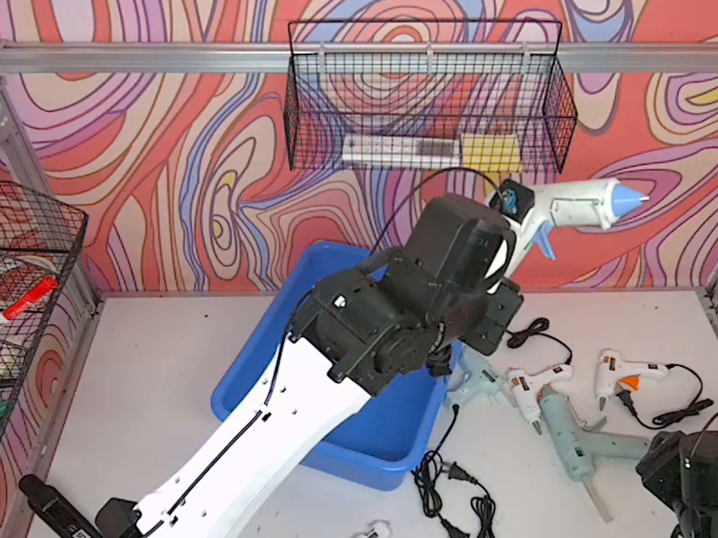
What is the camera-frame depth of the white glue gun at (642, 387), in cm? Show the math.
True span ≈ 16.1 cm
Edges: (594, 375), (690, 399)
Span in the image = √((690 - 594)² + (399 - 375)²) = 99 px
Focal length ≈ 660 px
Depth = focal length × true span / span in the image = 660 × 16.1 / 99 = 107.3 cm
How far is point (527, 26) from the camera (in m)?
0.910
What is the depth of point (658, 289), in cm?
127.3
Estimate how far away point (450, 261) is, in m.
0.479
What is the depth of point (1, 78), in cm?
92.5
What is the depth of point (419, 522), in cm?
93.9
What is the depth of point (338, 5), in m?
0.891
